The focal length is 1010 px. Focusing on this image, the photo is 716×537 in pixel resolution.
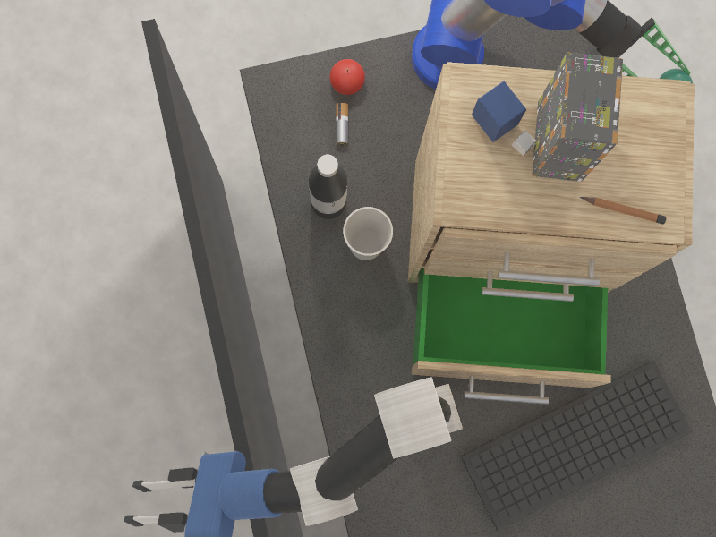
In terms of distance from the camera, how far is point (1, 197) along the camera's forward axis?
2406 millimetres

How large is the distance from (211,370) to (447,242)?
1.182m

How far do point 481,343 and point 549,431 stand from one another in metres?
0.179

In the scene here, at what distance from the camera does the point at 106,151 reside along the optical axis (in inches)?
95.71

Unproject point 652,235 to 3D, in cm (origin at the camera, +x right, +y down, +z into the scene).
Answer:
(36.5, -4.1, 125.3)

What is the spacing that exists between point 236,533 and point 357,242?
3.002 feet

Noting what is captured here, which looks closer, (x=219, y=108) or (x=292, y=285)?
(x=292, y=285)

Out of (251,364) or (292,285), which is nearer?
(292,285)

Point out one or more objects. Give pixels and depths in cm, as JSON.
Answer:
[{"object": "block", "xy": [498, 111], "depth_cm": 121.3}, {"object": "box", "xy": [577, 116], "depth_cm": 110.7}, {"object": "battery", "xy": [342, 123], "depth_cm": 171.0}, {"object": "cup", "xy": [368, 232], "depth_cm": 169.6}]

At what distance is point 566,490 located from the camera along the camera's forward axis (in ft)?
5.314

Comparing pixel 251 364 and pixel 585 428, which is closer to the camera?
pixel 585 428

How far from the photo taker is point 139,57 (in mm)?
2474

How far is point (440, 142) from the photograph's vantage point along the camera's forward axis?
1.267 meters

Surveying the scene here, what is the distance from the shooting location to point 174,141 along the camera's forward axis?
4.829ft

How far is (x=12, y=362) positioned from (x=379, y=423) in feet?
5.043

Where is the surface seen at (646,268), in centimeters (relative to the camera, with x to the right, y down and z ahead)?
(38.9, -0.1, 136.0)

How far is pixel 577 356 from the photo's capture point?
165.9cm

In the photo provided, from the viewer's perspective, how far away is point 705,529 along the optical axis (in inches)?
64.08
